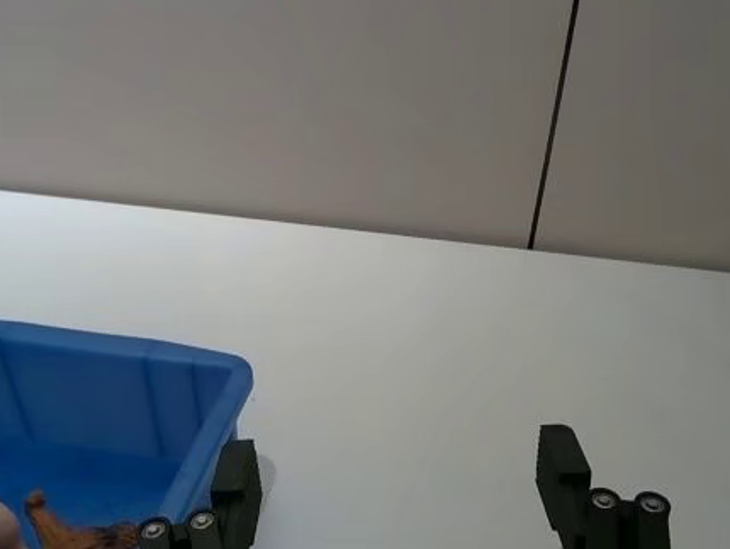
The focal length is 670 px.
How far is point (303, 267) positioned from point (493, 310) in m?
0.15

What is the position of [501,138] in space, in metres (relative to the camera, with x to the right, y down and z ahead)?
(0.106, -0.106, 0.518)

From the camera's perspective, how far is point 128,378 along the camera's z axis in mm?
320

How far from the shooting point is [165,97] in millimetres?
545

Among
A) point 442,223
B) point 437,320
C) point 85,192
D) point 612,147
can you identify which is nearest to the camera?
point 437,320

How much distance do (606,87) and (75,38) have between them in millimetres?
410

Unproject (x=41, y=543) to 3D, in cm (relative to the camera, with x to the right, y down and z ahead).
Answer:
(-13.1, 10.9, 27.1)

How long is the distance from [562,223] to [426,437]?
0.830ft

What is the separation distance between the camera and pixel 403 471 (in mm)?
354

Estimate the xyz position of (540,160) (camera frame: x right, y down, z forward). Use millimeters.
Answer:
(138, -89, 523)

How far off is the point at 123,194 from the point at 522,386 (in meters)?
0.39

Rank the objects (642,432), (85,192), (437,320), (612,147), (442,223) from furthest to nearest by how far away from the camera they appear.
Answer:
(85,192) > (442,223) > (612,147) > (437,320) > (642,432)

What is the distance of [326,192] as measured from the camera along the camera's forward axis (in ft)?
1.86

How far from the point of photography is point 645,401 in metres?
0.41

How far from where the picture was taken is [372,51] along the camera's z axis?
501mm

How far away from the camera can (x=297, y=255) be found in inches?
20.78

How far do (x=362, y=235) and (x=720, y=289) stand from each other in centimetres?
28.6

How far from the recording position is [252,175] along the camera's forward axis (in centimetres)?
57.0

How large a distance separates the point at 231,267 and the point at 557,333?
0.801 feet

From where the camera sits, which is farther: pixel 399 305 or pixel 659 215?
pixel 659 215

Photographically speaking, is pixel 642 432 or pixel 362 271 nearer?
pixel 642 432

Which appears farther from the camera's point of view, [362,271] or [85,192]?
[85,192]

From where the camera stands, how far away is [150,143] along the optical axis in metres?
0.57
